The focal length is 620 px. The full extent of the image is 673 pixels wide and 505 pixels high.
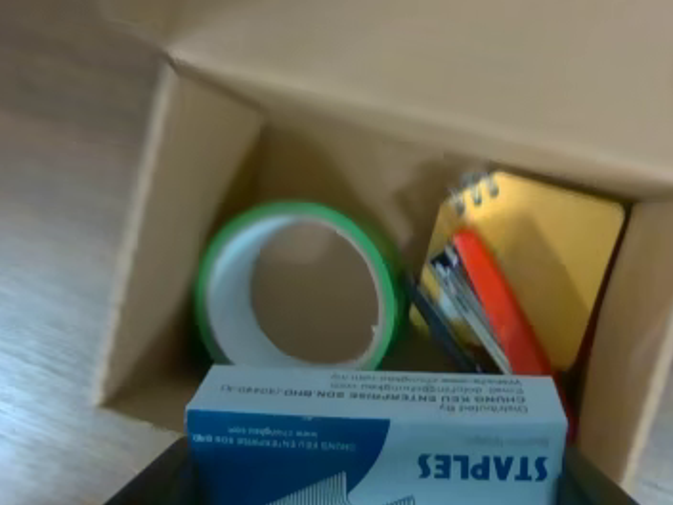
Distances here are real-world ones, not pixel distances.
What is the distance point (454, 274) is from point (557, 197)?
0.059 m

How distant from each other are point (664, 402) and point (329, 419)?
0.859 feet

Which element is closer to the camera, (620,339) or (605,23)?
(605,23)

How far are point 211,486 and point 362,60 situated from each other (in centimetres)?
15.6

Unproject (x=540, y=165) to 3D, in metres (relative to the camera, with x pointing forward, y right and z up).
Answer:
(0.245, 0.082, 0.035)

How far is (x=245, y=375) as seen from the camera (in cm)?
9.3

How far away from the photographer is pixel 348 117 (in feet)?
0.876

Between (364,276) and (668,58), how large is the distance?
0.171 meters

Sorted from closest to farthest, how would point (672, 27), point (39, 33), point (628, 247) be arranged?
point (672, 27)
point (628, 247)
point (39, 33)

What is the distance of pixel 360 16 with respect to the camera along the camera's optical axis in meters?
0.205

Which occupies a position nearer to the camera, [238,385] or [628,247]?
[238,385]

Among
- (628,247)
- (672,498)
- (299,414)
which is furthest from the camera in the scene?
(672,498)

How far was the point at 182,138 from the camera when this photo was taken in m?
0.239

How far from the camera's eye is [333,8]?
20.7 centimetres

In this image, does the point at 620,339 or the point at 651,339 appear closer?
the point at 651,339

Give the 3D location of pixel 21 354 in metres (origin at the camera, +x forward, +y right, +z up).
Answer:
(0.362, -0.177, -0.058)

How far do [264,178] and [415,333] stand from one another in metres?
0.109

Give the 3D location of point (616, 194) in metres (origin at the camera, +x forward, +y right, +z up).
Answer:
(0.266, 0.124, 0.026)

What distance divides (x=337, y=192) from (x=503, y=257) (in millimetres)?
88

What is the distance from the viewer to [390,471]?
0.082m

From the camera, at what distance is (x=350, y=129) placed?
30.7cm

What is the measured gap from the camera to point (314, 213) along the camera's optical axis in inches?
10.40

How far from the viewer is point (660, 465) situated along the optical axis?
288 millimetres
